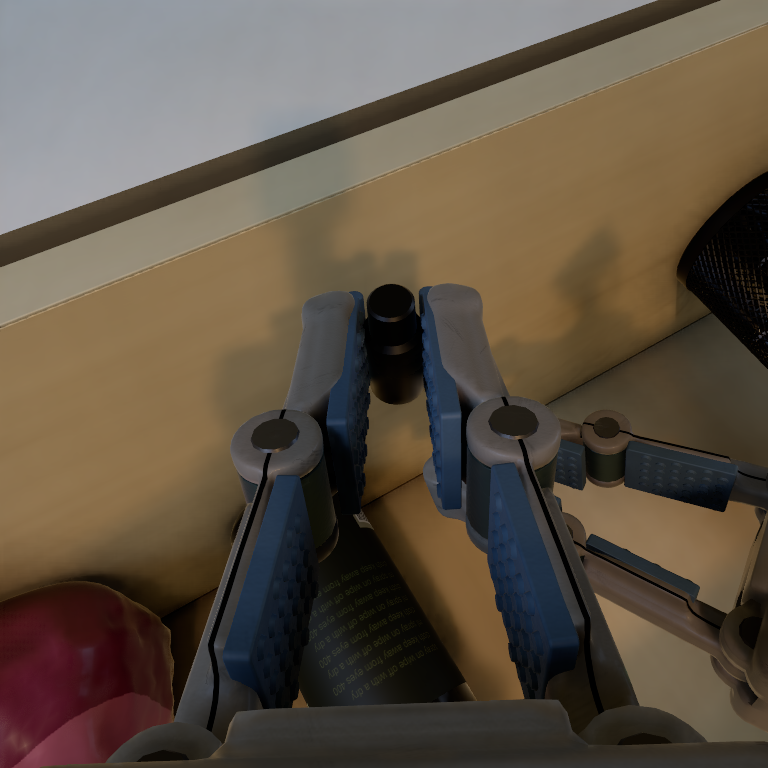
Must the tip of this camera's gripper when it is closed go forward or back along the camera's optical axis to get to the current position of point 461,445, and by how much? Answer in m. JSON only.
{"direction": "back", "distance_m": 0.026}

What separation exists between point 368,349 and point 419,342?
0.011 metres

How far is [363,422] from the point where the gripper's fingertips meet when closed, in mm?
15

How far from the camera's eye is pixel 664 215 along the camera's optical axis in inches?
12.15

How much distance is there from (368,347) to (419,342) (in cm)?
1.1

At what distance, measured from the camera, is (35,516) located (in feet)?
0.735

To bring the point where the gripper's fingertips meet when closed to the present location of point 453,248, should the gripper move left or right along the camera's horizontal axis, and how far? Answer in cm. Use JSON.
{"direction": "right", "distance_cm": 2.3}

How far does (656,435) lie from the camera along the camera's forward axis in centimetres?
41.3

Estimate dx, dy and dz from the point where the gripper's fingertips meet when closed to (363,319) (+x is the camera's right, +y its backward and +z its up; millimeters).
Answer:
(-7, -1, 11)

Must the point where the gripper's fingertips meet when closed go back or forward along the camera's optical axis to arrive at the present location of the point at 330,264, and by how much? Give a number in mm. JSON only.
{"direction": "forward", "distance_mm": 71}

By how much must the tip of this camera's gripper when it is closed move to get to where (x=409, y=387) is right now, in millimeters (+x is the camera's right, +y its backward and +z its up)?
(4, -13, -3)

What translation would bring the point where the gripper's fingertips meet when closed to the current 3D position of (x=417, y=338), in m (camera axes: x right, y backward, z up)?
(0.005, -0.001, 0.007)

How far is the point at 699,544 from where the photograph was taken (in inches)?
14.72

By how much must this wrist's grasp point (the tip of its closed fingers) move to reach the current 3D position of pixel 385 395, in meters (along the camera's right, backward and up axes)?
(-0.002, -0.016, -0.005)

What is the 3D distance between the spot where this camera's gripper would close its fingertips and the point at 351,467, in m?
0.030

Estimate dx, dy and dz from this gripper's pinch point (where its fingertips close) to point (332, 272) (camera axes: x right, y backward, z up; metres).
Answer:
(-0.019, -0.074, 0.034)

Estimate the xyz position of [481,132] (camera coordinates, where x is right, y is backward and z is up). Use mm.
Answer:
(30, -200, 79)

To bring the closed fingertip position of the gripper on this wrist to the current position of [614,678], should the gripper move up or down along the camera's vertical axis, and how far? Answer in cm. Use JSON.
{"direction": "down", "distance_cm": 3.8}

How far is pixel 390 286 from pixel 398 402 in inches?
1.27

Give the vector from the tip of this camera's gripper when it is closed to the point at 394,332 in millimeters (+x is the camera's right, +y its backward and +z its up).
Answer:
(0, 4, 8)
